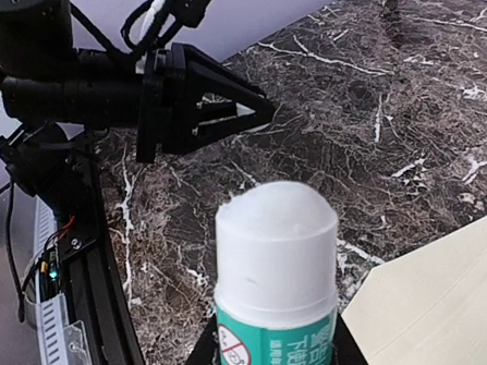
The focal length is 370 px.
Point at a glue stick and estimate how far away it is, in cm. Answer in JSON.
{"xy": [276, 293], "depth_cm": 5.8}
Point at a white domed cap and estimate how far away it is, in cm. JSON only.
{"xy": [276, 229], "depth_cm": 5.8}
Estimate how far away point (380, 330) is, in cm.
25.1
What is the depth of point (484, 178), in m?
0.32
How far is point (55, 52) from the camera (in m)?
0.20
